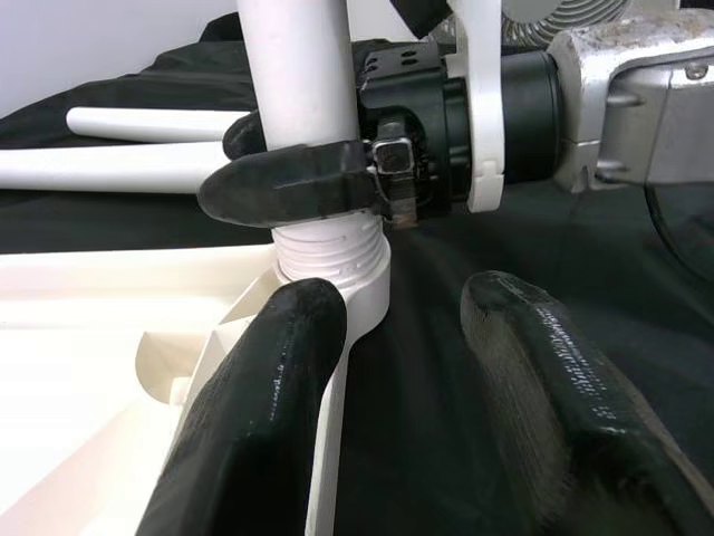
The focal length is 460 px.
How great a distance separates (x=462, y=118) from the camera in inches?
5.74

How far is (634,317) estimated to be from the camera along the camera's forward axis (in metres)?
0.206

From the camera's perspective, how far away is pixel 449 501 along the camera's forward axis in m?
0.155

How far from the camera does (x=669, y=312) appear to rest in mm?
206

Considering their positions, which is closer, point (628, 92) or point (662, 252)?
point (628, 92)

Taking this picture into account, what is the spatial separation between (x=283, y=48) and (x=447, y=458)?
151 mm

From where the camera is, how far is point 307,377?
0.069m

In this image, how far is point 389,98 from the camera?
14.9 centimetres

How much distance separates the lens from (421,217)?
16.7 centimetres

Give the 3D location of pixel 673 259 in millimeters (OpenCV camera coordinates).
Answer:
(156, -2, 227)

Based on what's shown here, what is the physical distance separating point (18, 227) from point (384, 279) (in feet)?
0.871

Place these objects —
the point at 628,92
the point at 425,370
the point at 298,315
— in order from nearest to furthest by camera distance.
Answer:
the point at 298,315
the point at 628,92
the point at 425,370

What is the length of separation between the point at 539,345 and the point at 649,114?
10.8cm

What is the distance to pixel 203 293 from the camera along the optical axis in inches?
8.17

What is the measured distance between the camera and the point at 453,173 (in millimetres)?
152

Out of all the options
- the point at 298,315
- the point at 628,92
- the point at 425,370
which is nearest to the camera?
the point at 298,315

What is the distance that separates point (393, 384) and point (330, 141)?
0.342 ft

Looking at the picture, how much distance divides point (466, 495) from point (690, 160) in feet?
0.430

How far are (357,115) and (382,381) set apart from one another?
0.109 metres

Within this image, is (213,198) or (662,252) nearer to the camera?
(213,198)

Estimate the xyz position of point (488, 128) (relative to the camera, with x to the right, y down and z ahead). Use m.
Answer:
(0.039, -0.043, 0.142)

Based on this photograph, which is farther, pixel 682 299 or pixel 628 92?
pixel 682 299

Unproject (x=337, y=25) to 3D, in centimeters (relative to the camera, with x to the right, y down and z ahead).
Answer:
(-0.8, -7.4, 13.9)
